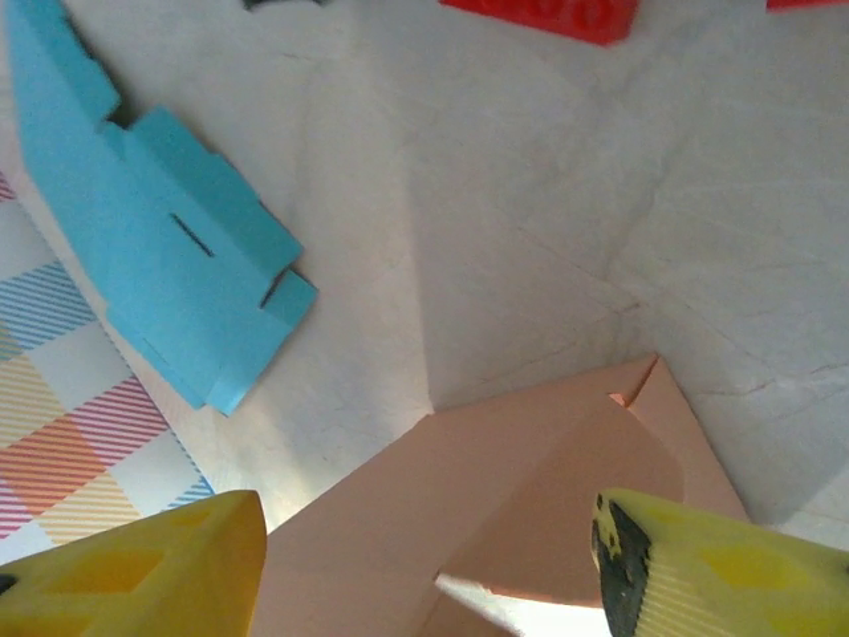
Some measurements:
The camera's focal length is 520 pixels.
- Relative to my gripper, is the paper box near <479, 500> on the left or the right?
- right
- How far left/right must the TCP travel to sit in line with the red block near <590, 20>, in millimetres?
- 50 millimetres to the right
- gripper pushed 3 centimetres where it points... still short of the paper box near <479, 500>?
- yep
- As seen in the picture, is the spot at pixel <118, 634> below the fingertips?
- yep
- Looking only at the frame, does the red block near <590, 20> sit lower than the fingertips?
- nope
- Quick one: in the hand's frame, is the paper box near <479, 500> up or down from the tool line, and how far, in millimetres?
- 51 millimetres down
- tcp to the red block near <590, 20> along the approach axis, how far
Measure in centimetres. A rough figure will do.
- 11 centimetres
